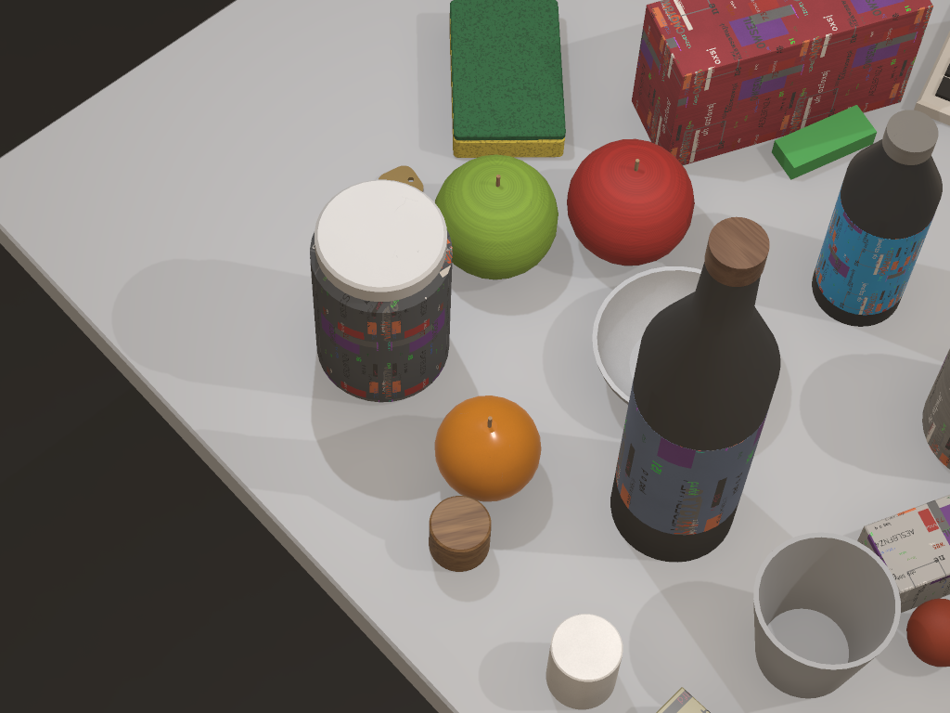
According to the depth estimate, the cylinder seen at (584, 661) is one hundred twenty-one centimetres from the camera.
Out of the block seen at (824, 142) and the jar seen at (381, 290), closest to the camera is the jar.
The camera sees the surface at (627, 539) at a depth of one hundred twenty-nine centimetres.
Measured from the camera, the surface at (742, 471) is one hundred twenty-one centimetres away.
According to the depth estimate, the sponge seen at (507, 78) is one hundred forty-three centimetres from the camera.
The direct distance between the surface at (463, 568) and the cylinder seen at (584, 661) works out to eleven centimetres.
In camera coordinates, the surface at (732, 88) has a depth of one hundred thirty-seven centimetres.
